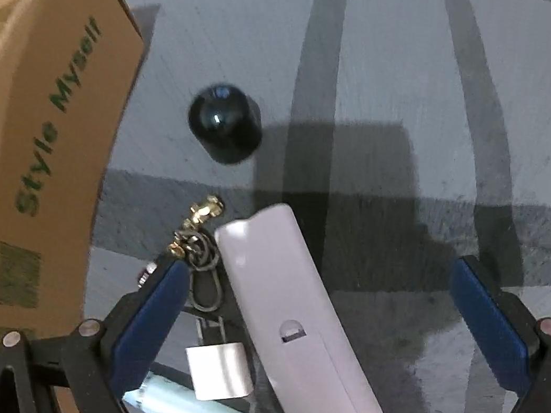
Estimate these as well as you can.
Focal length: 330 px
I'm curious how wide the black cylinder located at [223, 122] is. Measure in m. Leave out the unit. 0.035
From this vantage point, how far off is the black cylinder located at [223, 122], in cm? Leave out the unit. 16.8
